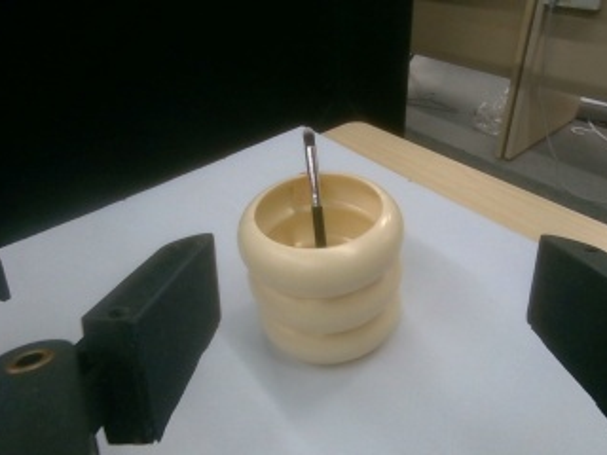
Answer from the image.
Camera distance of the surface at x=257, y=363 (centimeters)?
approx. 28.4cm
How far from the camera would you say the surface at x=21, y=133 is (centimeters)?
approx. 76.1cm
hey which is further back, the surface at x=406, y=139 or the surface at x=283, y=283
the surface at x=406, y=139
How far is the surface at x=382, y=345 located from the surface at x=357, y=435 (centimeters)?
approx. 6.4cm
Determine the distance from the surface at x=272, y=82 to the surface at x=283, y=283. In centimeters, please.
approx. 94.6cm
